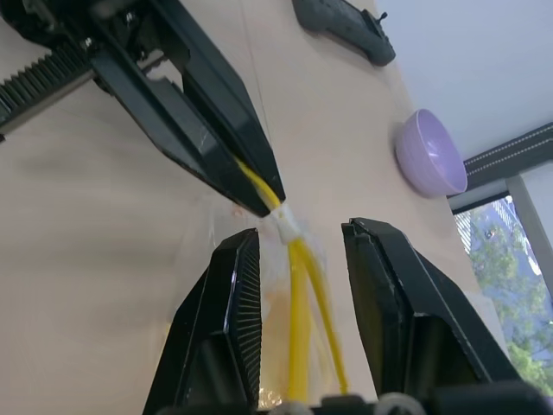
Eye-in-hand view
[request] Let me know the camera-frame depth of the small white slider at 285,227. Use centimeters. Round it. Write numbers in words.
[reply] Twelve centimetres.
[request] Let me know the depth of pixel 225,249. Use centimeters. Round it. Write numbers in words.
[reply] Eight centimetres.
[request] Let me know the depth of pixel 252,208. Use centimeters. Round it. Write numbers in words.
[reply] Twelve centimetres.
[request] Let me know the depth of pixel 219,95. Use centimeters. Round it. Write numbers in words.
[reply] Eleven centimetres.
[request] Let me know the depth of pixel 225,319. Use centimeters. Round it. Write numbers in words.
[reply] Six centimetres.
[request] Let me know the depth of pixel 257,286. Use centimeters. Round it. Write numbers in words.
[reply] Eight centimetres.
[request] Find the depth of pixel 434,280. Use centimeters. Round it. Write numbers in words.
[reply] Seven centimetres.
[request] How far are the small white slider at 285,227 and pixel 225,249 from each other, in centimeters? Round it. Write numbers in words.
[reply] Four centimetres.
